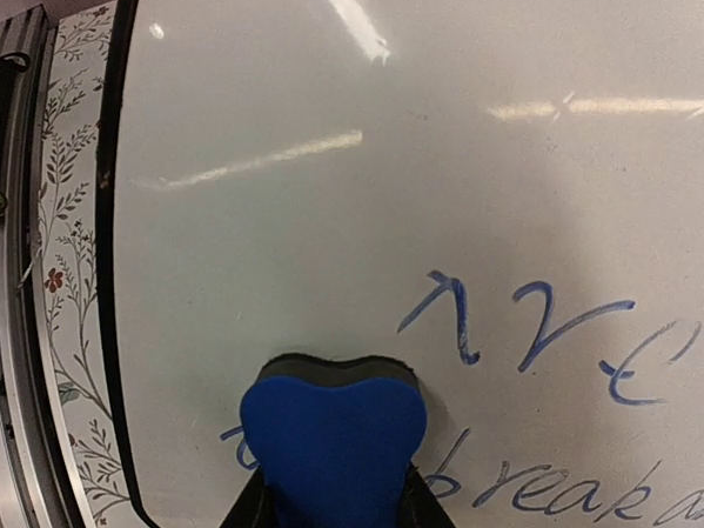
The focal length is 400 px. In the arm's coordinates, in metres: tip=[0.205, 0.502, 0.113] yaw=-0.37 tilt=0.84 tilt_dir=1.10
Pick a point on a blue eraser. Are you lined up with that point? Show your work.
Blue eraser: pixel (334, 456)
Going straight down, the gripper lands at: (335, 477)
Error right in the picture ~ -0.003 m
Error up in the picture ~ 0.007 m
Picture right, in the arm's axes = (cos(yaw), sin(yaw)) = (cos(-0.37), sin(-0.37)) = (0.932, -0.362)
Picture up, in the arm's axes = (-sin(yaw), cos(yaw)) = (0.362, 0.932)
Move = error right * picture right + error up * picture up = -0.003 * (0.932, -0.362) + 0.007 * (0.362, 0.932) = (0.000, 0.008) m
Goal = tip + move = (0.205, 0.502) + (0.000, 0.008) = (0.205, 0.510) m
Distance to move = sqrt(0.000**2 + 0.008**2) = 0.008 m
Lined up (within 0.02 m)? 0.008 < 0.02, so yes
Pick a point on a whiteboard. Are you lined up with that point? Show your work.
Whiteboard: pixel (363, 202)
Going straight down, the gripper lands at: (335, 477)
Error right in the picture ~ 0.003 m
Error up in the picture ~ 0.056 m
Picture right, in the arm's axes = (cos(yaw), sin(yaw)) = (cos(-0.37), sin(-0.37)) = (0.932, -0.362)
Picture up, in the arm's axes = (-sin(yaw), cos(yaw)) = (0.362, 0.932)
Move = error right * picture right + error up * picture up = 0.003 * (0.932, -0.362) + 0.056 * (0.362, 0.932) = (0.023, 0.051) m
Goal = tip + move = (0.205, 0.502) + (0.023, 0.051) = (0.228, 0.553) m
Distance to move = sqrt(0.023**2 + 0.051**2) = 0.056 m
Lined up (within 0.02 m)? 0.056 >= 0.02, so no
